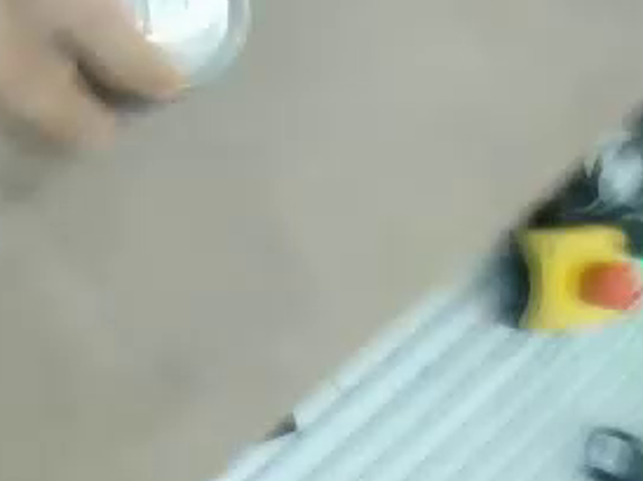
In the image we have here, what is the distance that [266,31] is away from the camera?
0.437m

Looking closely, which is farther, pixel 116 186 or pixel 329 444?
pixel 329 444

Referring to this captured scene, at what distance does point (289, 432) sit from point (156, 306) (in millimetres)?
217

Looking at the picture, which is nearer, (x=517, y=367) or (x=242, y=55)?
(x=242, y=55)

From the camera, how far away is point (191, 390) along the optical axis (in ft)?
1.380

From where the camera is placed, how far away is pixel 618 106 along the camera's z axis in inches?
21.47

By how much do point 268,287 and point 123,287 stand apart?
0.077 meters

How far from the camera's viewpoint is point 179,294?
41.8cm

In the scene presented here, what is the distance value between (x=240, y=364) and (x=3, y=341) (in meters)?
0.122

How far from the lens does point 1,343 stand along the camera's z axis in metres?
0.379

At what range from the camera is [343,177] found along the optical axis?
457mm

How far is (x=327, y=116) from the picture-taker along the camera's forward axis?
0.452 meters

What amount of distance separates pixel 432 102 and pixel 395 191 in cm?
5.7

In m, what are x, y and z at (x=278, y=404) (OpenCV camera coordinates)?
(-0.023, 0.087, 0.442)

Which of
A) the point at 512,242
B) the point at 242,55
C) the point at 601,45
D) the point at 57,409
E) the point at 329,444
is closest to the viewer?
the point at 57,409

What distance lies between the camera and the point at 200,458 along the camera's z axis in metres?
0.423

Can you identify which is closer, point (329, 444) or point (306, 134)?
point (306, 134)

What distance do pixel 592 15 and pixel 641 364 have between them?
35.5 cm

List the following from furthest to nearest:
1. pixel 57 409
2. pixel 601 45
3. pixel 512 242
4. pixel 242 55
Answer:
pixel 512 242 → pixel 601 45 → pixel 242 55 → pixel 57 409

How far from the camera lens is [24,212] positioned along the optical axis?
1.262 feet

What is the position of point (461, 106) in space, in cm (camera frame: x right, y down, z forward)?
(8.1, -8.0, 48.9)

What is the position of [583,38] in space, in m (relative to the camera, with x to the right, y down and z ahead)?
(0.169, -0.136, 0.531)

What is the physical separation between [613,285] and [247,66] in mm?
326
